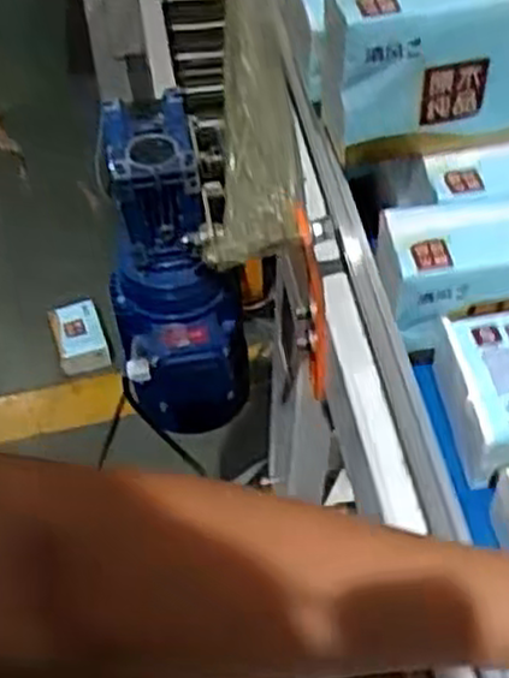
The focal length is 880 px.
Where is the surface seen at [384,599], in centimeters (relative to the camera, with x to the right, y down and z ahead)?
(4.4, 8.8, 28.9)

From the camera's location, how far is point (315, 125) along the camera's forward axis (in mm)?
578

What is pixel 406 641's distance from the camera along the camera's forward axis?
11.63 inches

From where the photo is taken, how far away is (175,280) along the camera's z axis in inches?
33.84

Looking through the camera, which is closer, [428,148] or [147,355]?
[428,148]

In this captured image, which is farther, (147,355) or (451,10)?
(147,355)

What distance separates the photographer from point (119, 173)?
0.802 metres

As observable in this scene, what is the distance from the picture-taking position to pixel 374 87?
1.578 feet

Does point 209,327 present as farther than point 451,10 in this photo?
Yes

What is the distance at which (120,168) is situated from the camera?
80.5 centimetres

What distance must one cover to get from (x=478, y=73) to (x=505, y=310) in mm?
124

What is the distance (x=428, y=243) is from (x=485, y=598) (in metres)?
0.231

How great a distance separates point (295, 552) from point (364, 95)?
272mm

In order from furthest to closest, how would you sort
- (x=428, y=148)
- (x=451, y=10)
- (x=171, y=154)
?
1. (x=171, y=154)
2. (x=428, y=148)
3. (x=451, y=10)

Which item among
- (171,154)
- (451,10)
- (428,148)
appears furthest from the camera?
(171,154)

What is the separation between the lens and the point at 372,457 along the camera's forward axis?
0.535 m

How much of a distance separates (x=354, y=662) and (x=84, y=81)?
177.4cm

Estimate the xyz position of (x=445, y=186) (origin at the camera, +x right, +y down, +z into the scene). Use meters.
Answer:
(0.107, -0.083, 0.502)

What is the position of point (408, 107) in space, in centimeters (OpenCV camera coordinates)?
(8.4, -12.3, 49.5)

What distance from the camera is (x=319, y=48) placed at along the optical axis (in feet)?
1.702

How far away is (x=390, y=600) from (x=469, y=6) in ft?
0.979

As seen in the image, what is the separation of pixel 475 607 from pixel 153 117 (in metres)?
0.639

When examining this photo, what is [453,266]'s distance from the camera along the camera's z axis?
46.6cm
